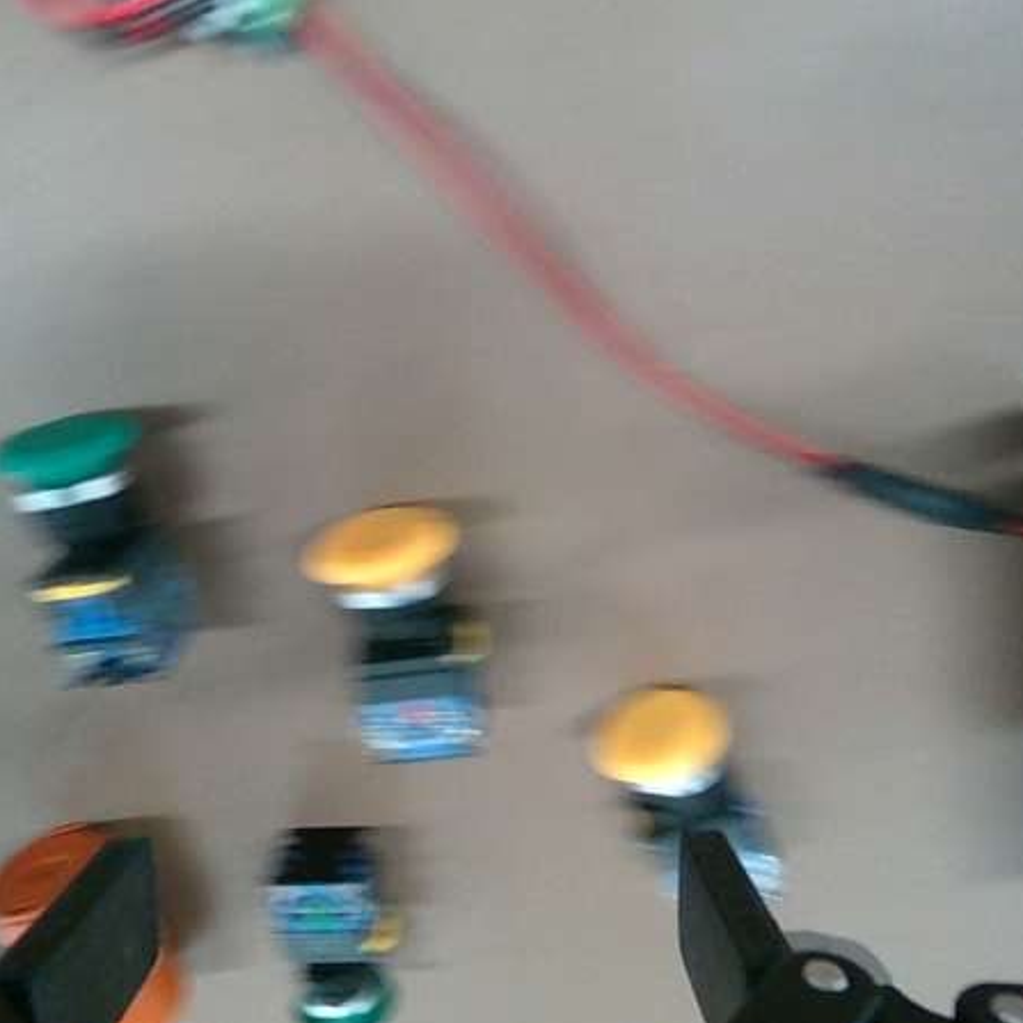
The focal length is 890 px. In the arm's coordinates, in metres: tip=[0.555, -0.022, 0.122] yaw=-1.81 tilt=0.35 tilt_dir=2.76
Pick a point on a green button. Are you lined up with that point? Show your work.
Green button: at (76, 449)
Where the gripper would land: (465, 541)
Error right in the image ≈ -0.108 m
Error up in the image ≈ 0.041 m
Image right, in the arm's axes = (cos(yaw), sin(yaw)) = (cos(-1.81), sin(-1.81)) = (-0.237, -0.972)
Image up, in the arm's axes = (-sin(yaw), cos(yaw)) = (0.972, -0.237)
Move = error right × image right + error up × image up = -0.108 × (-0.237, -0.972) + 0.041 × (0.972, -0.237) = (0.065, 0.095) m
New position = tip + move = (0.555, -0.022) + (0.065, 0.095) = (0.620, 0.073) m
Distance to move = √(0.065² + 0.095²) = 0.115 m
Lined up (within 0.02 m)? 0.115 ≥ 0.02, so no
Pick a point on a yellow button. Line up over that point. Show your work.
Yellow button: at (383, 548)
Where the gripper would land: (465, 541)
Error right in the image ≈ -0.023 m
Error up in the image ≈ 0.010 m
Image right, in the arm's axes = (cos(yaw), sin(yaw)) = (cos(-1.81), sin(-1.81)) = (-0.237, -0.972)
Image up, in the arm's axes = (-sin(yaw), cos(yaw)) = (0.972, -0.237)
Move = error right × image right + error up × image up = -0.023 × (-0.237, -0.972) + 0.010 × (0.972, -0.237) = (0.015, 0.020) m
New position = tip + move = (0.555, -0.022) + (0.015, 0.020) = (0.570, -0.002) m
Distance to move = √(0.015² + 0.020²) = 0.025 m
Lined up before the move (within 0.02 m)? 0.025 ≥ 0.02, so no
